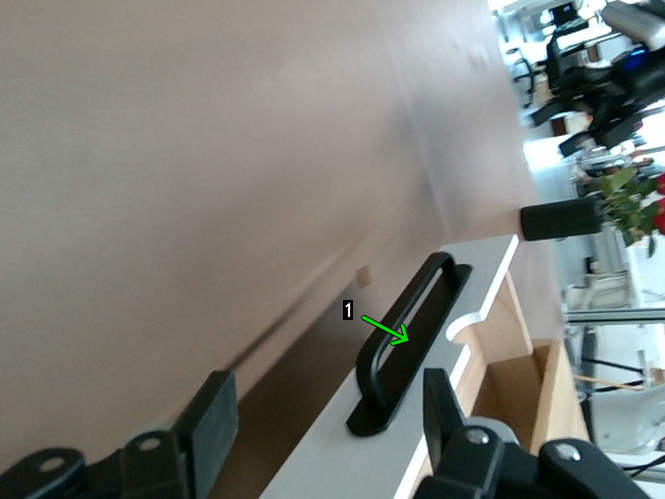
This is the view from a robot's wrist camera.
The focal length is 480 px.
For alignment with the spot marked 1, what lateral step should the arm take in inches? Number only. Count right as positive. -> 1.7
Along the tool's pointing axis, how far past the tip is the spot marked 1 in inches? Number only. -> 6.8
